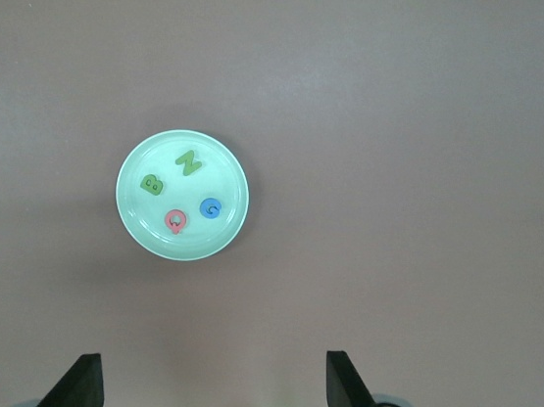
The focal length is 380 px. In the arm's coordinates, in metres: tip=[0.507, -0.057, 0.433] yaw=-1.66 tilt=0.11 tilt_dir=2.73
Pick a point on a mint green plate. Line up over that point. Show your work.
Mint green plate: at (222, 173)
Going straight down, the gripper lands at: (239, 199)
Error right in the picture ≈ -0.024 m
Error up in the picture ≈ 0.038 m
Picture right, in the arm's axes = (cos(yaw), sin(yaw)) = (cos(-1.66), sin(-1.66)) = (-0.089, -0.996)
Picture up, in the arm's axes = (-sin(yaw), cos(yaw)) = (0.996, -0.089)
Move = error right × picture right + error up × picture up = -0.024 × (-0.089, -0.996) + 0.038 × (0.996, -0.089) = (0.040, 0.021) m
Target = tip + move = (0.507, -0.057) + (0.040, 0.021) = (0.547, -0.036) m
Length of the move = √(0.040² + 0.021²) = 0.045 m
Lined up before moving (within 0.02 m)? 0.045 ≥ 0.02, so no
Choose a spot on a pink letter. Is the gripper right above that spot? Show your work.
Pink letter: at (175, 222)
Going straight down, the gripper lands at: (239, 199)
Error right in the picture ≈ -0.099 m
Error up in the picture ≈ -0.038 m
Picture right, in the arm's axes = (cos(yaw), sin(yaw)) = (cos(-1.66), sin(-1.66)) = (-0.089, -0.996)
Picture up, in the arm's axes = (-sin(yaw), cos(yaw)) = (0.996, -0.089)
Move = error right × picture right + error up × picture up = -0.099 × (-0.089, -0.996) + (-0.038) × (0.996, -0.089) = (-0.029, 0.102) m
Target = tip + move = (0.507, -0.057) + (-0.029, 0.102) = (0.478, 0.045) m
Length of the move = √((-0.029)² + 0.102²) = 0.106 m
Lined up (within 0.02 m)? 0.106 ≥ 0.02, so no
